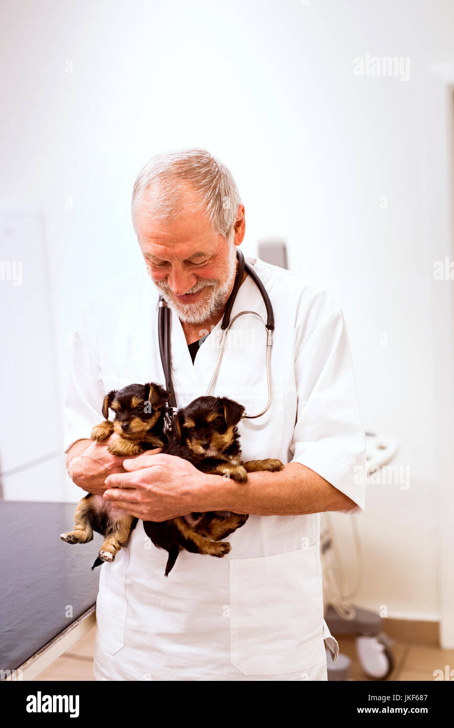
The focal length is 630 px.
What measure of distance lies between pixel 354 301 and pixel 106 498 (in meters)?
1.83

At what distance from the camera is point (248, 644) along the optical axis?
1361 mm

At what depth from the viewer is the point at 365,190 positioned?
9.10 feet

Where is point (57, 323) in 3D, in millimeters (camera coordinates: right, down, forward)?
(-865, -205, 3201)

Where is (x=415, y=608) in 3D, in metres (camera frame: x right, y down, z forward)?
(0.88, 1.14, 2.92)

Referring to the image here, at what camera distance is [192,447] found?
1296 mm

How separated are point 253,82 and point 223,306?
1765mm

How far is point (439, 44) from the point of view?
2.62 metres

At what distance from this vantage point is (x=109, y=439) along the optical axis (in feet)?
4.53

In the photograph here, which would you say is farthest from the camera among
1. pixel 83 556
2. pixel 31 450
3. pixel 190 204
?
pixel 31 450

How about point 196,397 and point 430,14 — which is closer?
point 196,397

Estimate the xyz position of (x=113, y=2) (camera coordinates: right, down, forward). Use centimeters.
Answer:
(-52, -167, 289)

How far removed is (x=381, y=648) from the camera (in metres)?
2.67

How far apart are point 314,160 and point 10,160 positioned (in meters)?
1.51

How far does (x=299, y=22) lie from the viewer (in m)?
2.73

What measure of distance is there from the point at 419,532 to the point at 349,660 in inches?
25.7

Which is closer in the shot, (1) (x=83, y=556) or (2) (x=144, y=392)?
(2) (x=144, y=392)

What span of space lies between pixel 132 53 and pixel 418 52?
1.28 m

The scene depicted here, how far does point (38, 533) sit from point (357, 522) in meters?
1.59

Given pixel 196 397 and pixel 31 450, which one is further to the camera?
pixel 31 450

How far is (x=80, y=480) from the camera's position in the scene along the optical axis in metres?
1.36

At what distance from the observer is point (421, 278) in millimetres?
2758

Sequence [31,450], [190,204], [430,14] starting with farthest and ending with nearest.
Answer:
[31,450], [430,14], [190,204]
